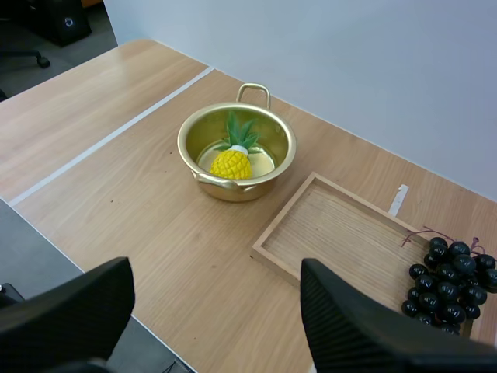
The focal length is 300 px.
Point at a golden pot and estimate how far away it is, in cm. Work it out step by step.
Location: (203, 130)
Edges: (213, 104), (265, 192)
Apparent size = √((265 - 213)² + (192 - 104)²) = 102 px
Real size ≈ 16.0 cm
Distance from the camera = focal length × real size / apparent size = 300 × 16.0 / 102 = 47.1 cm
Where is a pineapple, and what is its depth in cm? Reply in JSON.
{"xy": [231, 163], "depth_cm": 41.6}
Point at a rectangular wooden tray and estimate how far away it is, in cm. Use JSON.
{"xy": [327, 224], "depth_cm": 42.1}
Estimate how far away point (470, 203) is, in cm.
47.2
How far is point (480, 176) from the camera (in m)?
0.464
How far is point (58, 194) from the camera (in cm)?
43.2
